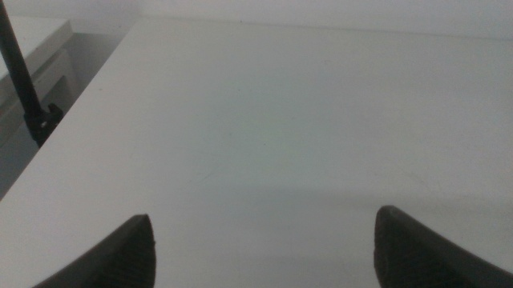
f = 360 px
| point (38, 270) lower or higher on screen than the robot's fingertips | lower |
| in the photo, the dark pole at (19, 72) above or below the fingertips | above |
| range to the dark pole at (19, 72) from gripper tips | 394 millimetres |
